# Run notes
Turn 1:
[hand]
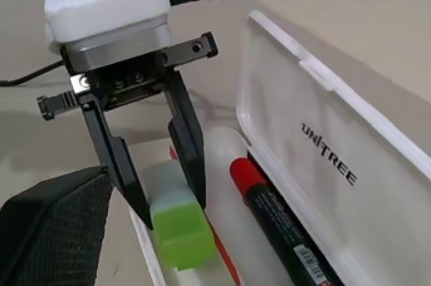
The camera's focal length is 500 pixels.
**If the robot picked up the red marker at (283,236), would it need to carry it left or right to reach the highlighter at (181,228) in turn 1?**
Left

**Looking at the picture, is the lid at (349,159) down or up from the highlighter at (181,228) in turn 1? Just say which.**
Up

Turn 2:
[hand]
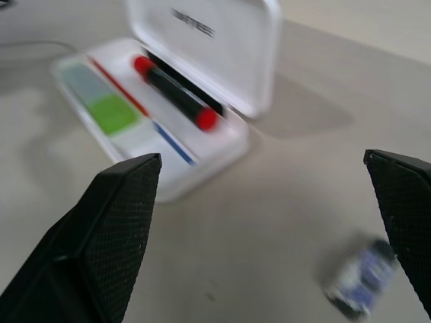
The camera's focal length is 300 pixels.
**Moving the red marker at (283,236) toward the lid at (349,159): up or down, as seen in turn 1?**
Up

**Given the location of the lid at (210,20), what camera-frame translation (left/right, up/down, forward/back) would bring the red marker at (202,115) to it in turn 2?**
Right 7 millimetres, up 67 millimetres, back 8 millimetres

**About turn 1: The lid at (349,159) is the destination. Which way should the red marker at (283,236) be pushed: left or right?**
Right

